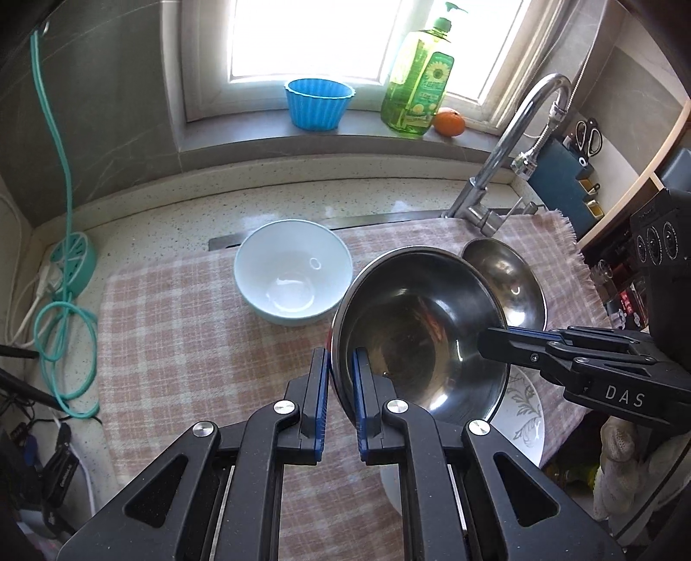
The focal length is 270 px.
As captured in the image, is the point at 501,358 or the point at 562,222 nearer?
the point at 501,358

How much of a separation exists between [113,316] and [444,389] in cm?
33.7

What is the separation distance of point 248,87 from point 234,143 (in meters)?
0.134

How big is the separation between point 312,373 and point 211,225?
334mm

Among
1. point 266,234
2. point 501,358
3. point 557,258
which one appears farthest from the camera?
point 557,258

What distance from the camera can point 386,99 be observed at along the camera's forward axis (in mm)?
394

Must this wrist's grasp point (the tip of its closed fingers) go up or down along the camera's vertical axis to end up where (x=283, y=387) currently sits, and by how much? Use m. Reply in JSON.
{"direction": "down", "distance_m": 0.062}

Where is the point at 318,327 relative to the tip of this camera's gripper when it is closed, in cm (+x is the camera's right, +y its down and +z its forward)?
(-2.3, 0.8, 14.4)

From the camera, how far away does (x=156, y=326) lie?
236mm

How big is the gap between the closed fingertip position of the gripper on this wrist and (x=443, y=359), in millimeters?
73

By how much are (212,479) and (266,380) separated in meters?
0.191

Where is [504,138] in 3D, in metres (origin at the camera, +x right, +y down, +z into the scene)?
(0.232, -0.210, 0.280)

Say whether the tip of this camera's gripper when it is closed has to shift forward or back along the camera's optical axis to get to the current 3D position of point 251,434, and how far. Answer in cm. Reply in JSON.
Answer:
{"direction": "back", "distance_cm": 6.5}

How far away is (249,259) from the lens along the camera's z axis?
0.242 m

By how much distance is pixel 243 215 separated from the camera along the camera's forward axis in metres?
0.371

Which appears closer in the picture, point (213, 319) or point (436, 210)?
point (213, 319)

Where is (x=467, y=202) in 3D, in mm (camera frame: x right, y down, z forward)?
(207, -139, 384)

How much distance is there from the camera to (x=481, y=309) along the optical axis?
14.8 cm

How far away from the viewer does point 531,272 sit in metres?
0.286

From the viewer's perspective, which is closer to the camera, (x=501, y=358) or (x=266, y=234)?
(x=501, y=358)

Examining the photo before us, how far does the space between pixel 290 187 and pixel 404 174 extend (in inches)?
8.88

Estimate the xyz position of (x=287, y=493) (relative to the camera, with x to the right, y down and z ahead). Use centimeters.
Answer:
(-4.9, 19.3, 18.9)

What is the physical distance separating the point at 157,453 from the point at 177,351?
4.43 inches

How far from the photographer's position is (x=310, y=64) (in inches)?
14.24

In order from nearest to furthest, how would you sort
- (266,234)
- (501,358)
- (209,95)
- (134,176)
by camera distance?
(501,358) → (266,234) → (134,176) → (209,95)

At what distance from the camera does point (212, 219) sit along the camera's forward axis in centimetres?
35.8

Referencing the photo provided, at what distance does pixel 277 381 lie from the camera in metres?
0.240
